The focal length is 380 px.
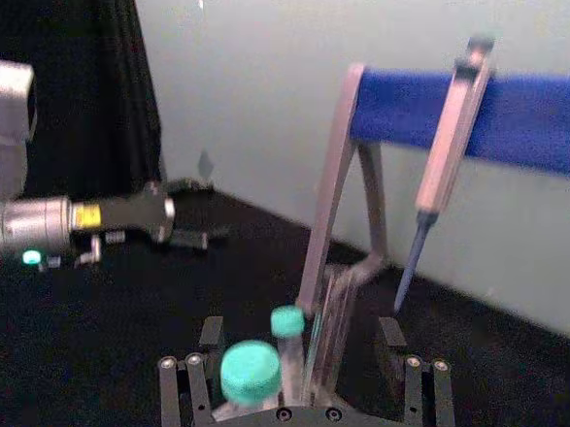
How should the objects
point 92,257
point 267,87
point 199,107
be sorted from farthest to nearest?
point 199,107 → point 267,87 → point 92,257

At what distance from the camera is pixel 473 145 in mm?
310

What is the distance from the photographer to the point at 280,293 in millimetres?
493

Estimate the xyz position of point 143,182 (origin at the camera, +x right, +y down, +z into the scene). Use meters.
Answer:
(-0.372, -0.080, 0.997)

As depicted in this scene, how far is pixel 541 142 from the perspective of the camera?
27.6cm

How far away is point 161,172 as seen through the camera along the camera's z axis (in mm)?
1039

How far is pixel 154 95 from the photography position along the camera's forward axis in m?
0.946

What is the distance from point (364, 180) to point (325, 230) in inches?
3.77

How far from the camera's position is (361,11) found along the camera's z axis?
48.2cm

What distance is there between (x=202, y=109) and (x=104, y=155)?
31.5cm

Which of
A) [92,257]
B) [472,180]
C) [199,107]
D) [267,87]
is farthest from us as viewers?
[199,107]

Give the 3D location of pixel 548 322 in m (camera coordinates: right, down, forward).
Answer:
(0.295, 0.123, 0.428)

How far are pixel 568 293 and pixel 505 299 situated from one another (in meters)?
0.066

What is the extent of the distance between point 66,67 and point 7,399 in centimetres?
73.6

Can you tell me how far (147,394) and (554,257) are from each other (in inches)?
17.03

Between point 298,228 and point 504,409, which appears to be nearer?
point 504,409

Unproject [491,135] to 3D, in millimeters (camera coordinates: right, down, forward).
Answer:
(163, -62, 300)

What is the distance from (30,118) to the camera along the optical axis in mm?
281

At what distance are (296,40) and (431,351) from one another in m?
0.463

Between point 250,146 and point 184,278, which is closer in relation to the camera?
point 184,278

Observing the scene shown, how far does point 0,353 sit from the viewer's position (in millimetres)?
397

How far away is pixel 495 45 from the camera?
38.5cm

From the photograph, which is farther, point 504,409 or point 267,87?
point 267,87
